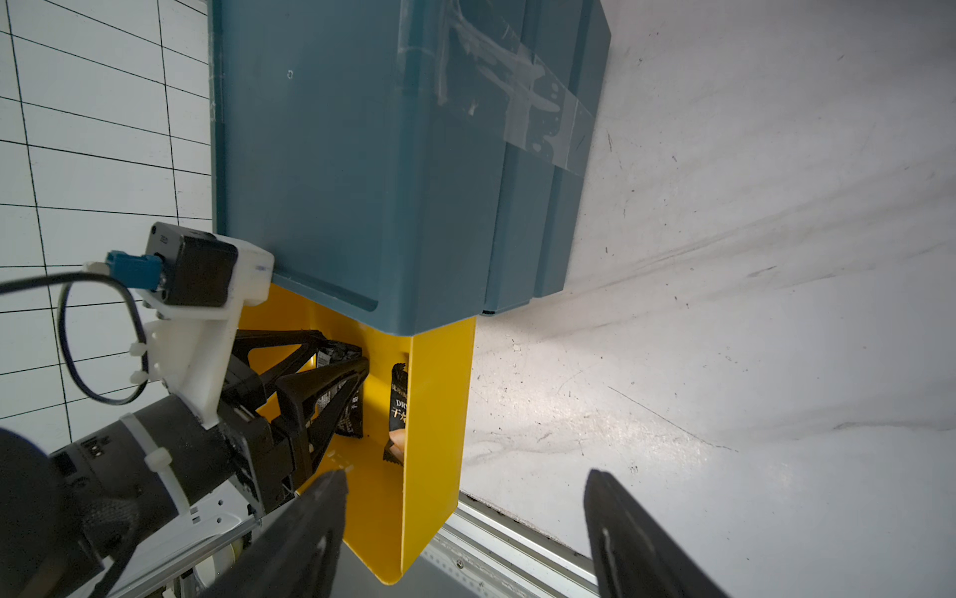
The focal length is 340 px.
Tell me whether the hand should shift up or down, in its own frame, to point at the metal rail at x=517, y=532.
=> The gripper should go down.
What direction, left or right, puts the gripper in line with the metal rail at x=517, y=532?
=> It's right for the metal rail at x=517, y=532.
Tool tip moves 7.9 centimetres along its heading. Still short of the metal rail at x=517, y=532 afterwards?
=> yes
